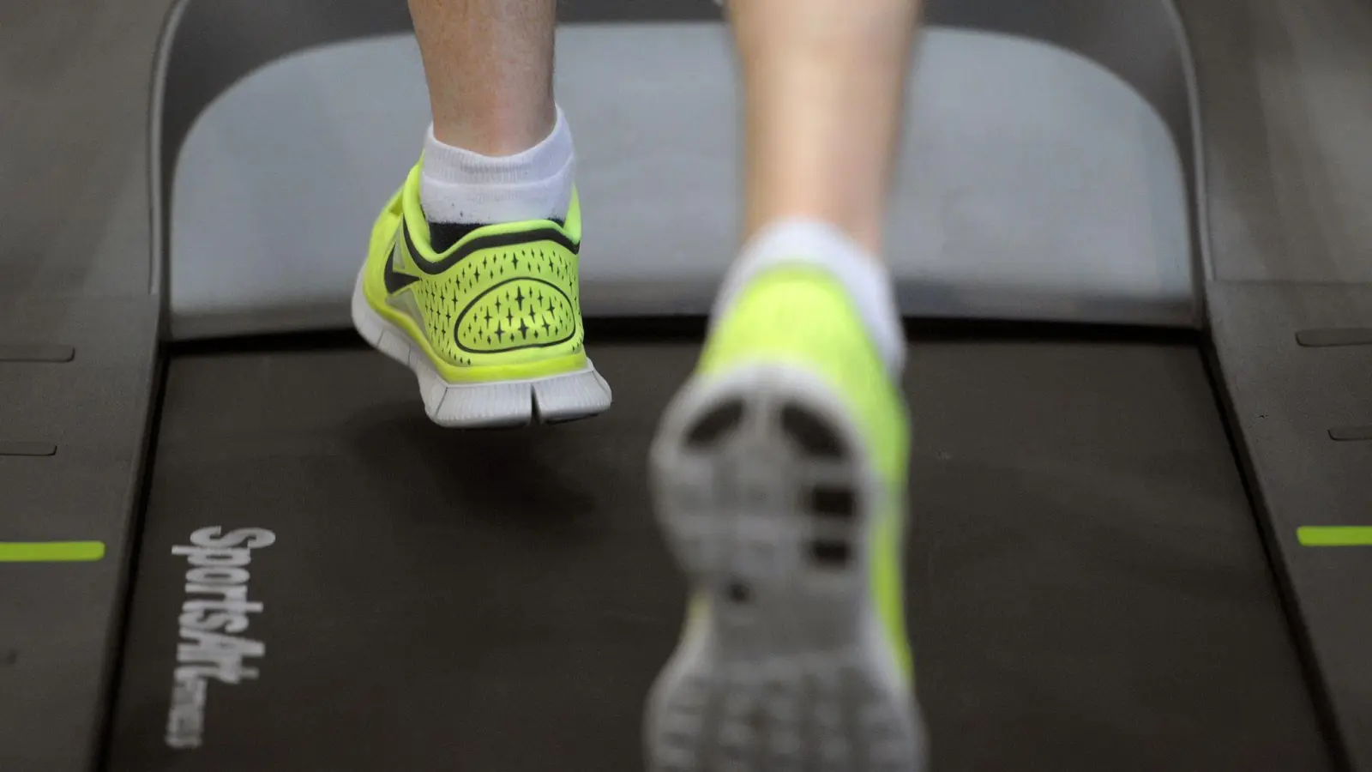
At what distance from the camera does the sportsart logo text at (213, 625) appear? 1110 mm.
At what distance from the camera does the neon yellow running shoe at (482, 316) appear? 1081 mm.
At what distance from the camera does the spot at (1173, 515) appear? 1196 mm.
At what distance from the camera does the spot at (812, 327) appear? 752 mm.
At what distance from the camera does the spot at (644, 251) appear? 1352 mm.
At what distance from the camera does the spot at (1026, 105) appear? 1484 mm.
